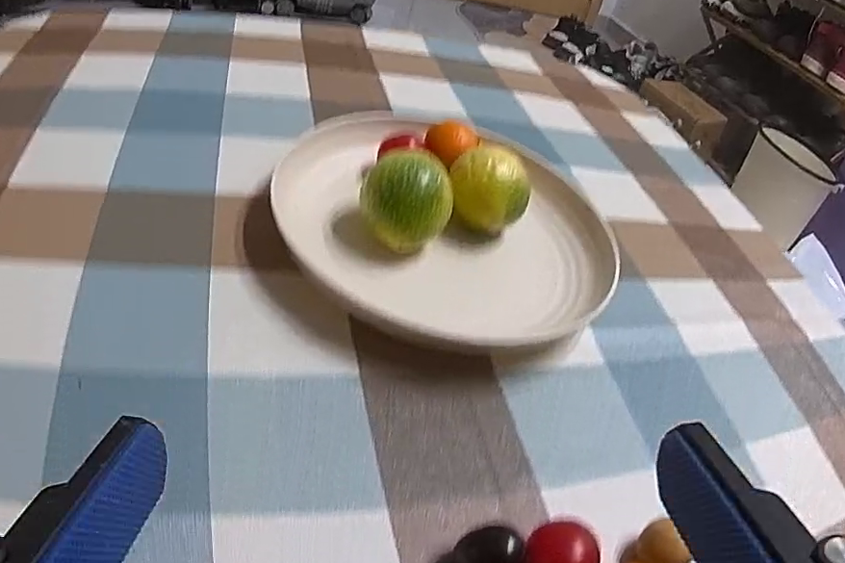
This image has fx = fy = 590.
Question: Can you estimate how wide the green fruit near (408, 198) actually is (inches)? Just the number.
Answer: 1.9

Question: What is the distance between the camera and the red fruit near (563, 550) (inches)? Just the number.
Answer: 7.1

